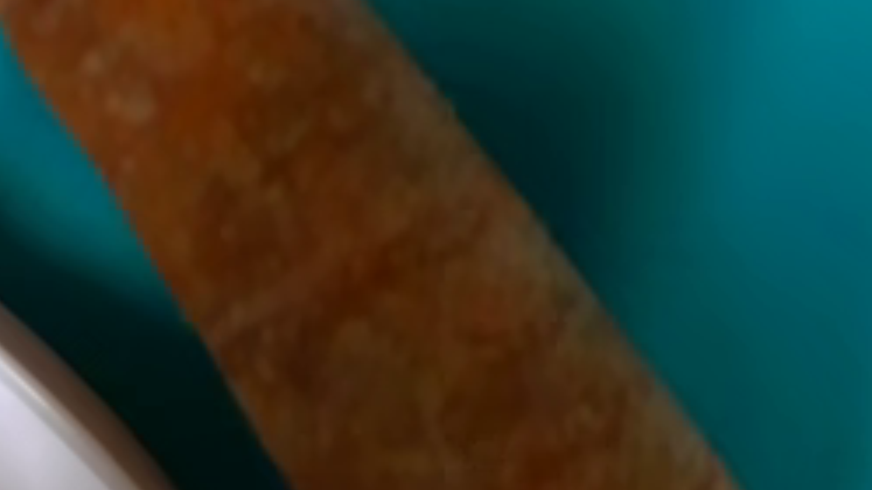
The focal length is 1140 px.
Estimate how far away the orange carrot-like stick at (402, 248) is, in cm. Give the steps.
Real span: about 2.3 cm
Opposite edges: (222, 363), (505, 183)
Span in pixels = sqrt((505 - 222)^2 + (363 - 183)^2) = 335 px
Depth = focal length * real span / span in pixels = 1140 * 2.3 / 335 = 7.8 cm
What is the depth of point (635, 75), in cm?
8.8
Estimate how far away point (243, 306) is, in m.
0.07
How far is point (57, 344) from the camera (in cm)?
10.0
